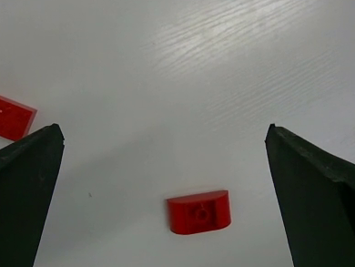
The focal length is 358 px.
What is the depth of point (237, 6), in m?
0.363
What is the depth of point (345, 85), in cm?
38.1
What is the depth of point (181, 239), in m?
0.363
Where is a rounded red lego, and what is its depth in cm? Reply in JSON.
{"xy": [198, 211], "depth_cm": 34.2}
